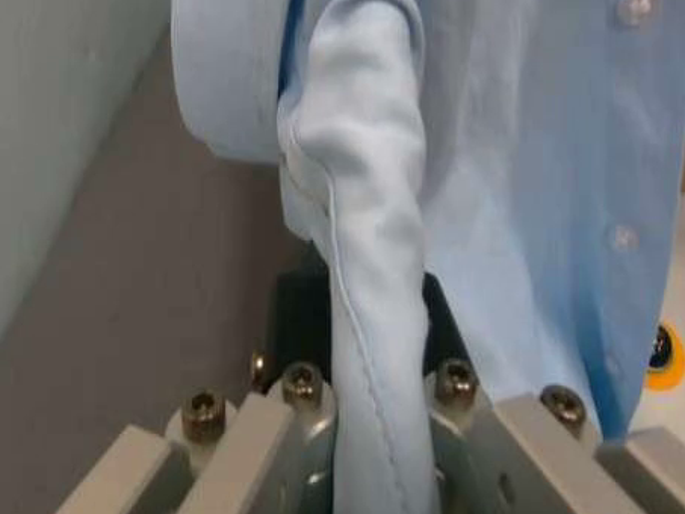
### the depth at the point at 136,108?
65.4 cm.

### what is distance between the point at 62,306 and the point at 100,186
13.3 cm.

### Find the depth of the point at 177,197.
57.9 cm.

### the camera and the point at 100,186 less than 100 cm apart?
Yes.

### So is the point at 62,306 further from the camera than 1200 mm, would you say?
No.

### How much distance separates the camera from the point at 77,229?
56.5 cm.

